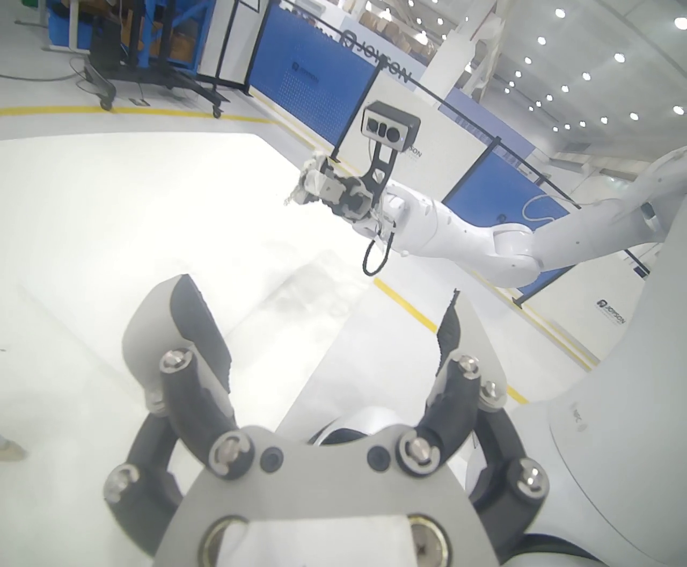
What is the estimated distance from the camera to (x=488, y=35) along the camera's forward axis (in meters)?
3.93

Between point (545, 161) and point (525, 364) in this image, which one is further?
point (545, 161)

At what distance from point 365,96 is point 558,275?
2988 mm

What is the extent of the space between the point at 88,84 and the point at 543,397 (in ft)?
14.06

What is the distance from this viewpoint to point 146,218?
0.40 m

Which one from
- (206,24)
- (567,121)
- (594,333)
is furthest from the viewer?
(567,121)

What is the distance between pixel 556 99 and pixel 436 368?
20.302ft

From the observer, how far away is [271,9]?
113.30 inches

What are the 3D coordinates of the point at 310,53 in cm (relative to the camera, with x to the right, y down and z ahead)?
(-27.5, -273.7, 294.0)

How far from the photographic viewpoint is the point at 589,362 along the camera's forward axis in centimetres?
296.7

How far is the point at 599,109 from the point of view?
4.10 m

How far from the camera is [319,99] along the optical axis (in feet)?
10.29

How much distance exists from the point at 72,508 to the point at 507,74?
7.25 m

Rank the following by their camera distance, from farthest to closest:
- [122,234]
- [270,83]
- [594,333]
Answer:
1. [270,83]
2. [594,333]
3. [122,234]

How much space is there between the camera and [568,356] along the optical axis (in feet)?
9.35

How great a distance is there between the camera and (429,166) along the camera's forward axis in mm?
2949

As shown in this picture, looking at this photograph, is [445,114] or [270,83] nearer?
[445,114]

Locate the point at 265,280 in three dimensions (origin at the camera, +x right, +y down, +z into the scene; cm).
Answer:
(-11.8, -0.6, 45.1)

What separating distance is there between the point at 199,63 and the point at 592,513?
4.10 m

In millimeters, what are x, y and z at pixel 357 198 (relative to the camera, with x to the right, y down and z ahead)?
(30, -103, 312)

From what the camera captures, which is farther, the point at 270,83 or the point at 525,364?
the point at 270,83

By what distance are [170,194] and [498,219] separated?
3.28 meters

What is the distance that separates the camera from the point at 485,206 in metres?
2.85
